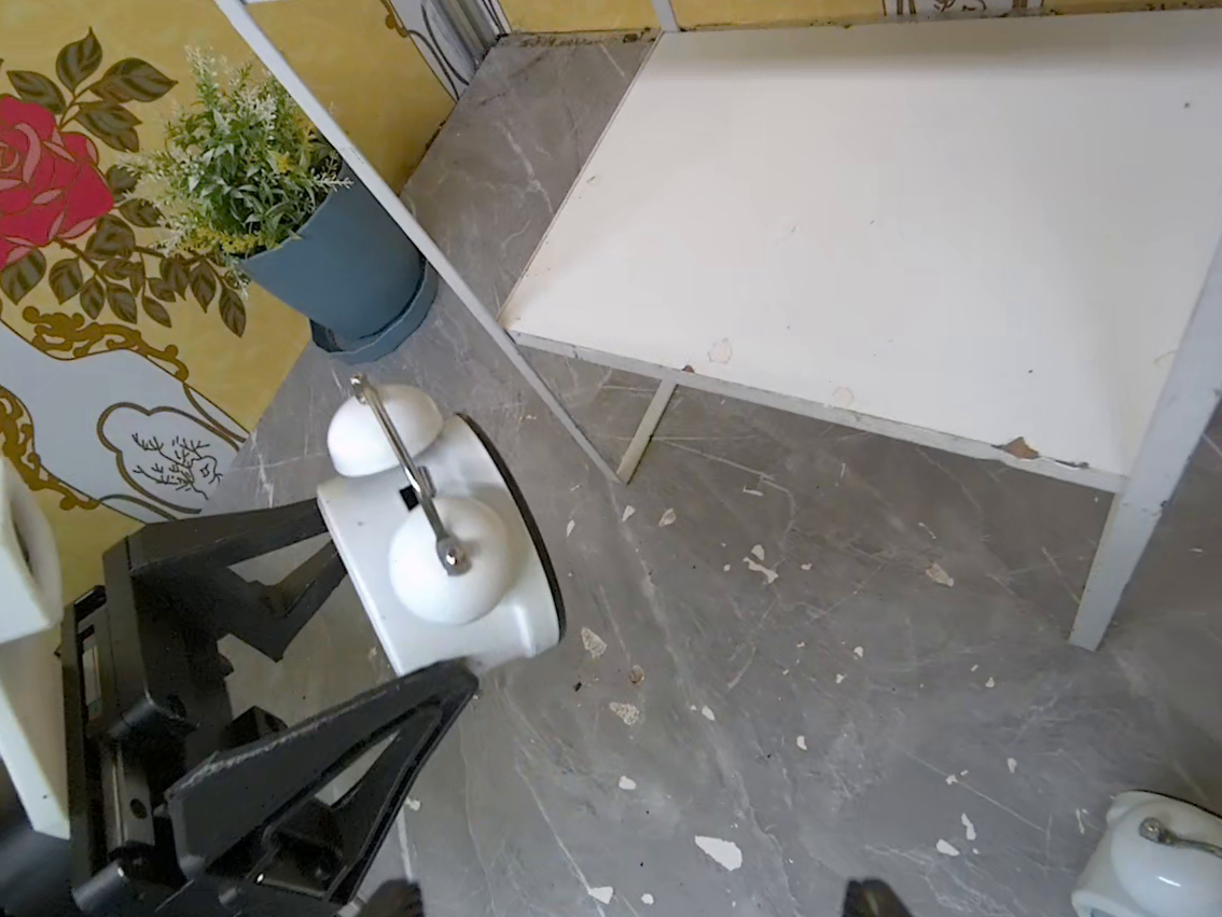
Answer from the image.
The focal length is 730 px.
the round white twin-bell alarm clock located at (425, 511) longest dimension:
92 mm.
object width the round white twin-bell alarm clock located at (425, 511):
53 mm.
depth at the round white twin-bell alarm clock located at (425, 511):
203 mm.
